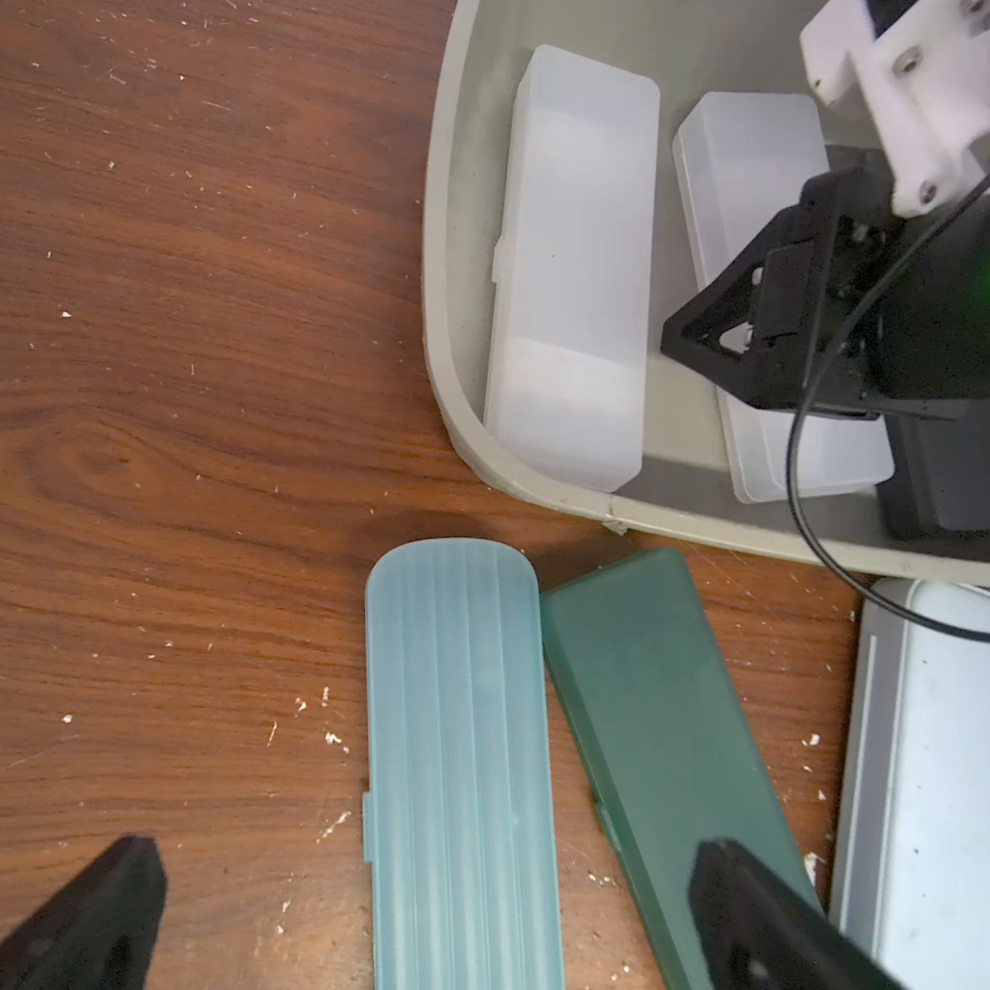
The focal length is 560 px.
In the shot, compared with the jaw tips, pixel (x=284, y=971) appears lower.
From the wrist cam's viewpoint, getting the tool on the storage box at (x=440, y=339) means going up.
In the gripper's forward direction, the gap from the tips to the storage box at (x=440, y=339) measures 15.1 cm.
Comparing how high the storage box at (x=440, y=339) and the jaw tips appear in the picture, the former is higher.
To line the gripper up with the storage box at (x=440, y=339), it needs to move 0.5 cm right.
